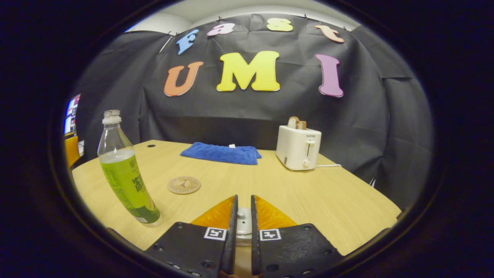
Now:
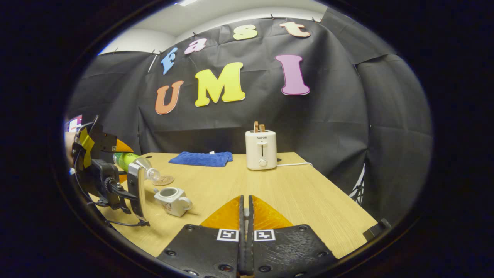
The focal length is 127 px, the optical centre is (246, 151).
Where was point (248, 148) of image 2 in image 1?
[292, 146]
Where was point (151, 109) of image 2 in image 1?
[159, 90]
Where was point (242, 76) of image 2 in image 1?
[278, 66]
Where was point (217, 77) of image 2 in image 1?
[247, 62]
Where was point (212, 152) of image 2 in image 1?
[232, 145]
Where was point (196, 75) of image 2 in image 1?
[221, 58]
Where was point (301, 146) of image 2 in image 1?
[326, 147]
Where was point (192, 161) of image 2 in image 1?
[214, 155]
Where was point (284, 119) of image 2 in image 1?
[317, 118]
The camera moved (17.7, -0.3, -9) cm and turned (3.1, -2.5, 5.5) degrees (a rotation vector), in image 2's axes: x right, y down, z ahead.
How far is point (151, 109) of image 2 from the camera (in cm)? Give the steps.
Match in image 1: (159, 90)
Lens distortion: too large to triangulate
Depth ≈ 96.3 cm
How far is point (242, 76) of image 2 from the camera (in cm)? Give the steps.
Match in image 1: (278, 66)
Lens distortion: too large to triangulate
Depth ≈ 67.7 cm
